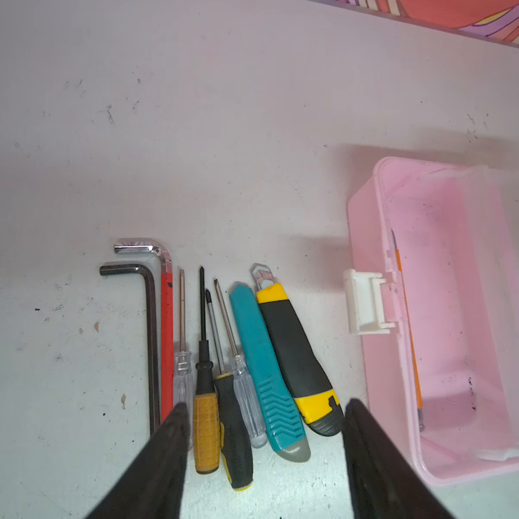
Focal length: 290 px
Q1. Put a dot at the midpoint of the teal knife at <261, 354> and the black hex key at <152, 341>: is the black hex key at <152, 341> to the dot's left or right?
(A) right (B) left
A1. (B)

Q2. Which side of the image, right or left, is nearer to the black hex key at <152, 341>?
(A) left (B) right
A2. (A)

